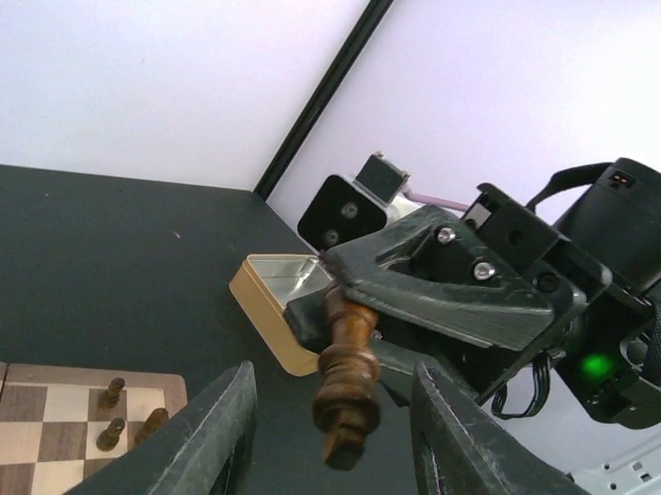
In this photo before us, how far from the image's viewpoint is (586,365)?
0.24 metres

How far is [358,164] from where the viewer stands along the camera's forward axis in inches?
34.82

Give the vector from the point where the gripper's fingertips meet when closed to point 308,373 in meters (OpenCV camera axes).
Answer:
(-0.034, 0.135, 0.456)

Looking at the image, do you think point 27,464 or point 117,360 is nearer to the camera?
point 27,464

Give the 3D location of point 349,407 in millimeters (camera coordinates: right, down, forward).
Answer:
(4, 35, 90)

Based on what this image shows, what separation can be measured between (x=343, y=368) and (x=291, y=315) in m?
0.03

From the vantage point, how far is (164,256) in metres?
0.58

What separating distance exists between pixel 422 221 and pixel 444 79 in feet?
2.35

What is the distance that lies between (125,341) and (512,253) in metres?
0.40

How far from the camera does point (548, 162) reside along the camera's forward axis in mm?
692

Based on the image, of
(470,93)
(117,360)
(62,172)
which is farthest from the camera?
(470,93)

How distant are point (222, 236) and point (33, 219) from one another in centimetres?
28.2

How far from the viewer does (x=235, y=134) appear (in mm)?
839

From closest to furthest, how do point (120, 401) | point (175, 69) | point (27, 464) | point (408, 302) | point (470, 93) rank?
point (408, 302), point (27, 464), point (120, 401), point (175, 69), point (470, 93)

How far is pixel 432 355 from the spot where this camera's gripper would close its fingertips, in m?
0.07

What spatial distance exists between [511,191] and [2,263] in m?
0.74

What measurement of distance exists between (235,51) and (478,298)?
0.71 metres

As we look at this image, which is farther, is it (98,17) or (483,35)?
(483,35)

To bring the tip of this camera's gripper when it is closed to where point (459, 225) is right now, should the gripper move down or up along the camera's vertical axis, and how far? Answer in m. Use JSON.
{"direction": "up", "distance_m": 0.043}

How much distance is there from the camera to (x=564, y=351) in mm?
213

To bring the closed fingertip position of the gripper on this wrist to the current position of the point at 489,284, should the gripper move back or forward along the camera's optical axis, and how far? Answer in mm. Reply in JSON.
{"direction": "forward", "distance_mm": 48}

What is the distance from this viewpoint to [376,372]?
10.3 centimetres

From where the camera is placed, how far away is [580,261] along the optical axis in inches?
5.91

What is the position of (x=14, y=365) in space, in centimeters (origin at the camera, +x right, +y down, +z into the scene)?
(-25.2, 9.2, 31.9)

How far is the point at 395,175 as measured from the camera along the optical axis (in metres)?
0.21

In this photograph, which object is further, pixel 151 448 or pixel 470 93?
pixel 470 93

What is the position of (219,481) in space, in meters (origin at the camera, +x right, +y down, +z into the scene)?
(-0.021, 0.044, 0.076)
